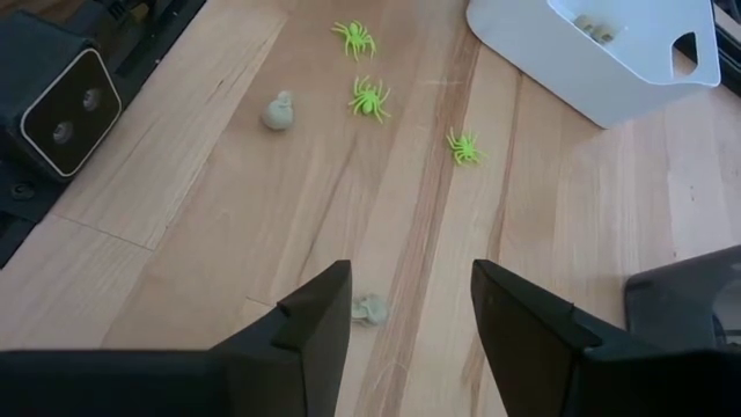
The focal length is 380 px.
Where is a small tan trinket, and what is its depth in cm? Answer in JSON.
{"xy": [371, 309], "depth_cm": 20.5}
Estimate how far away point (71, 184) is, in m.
0.168
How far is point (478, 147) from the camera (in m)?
0.277
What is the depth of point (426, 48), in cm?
28.9
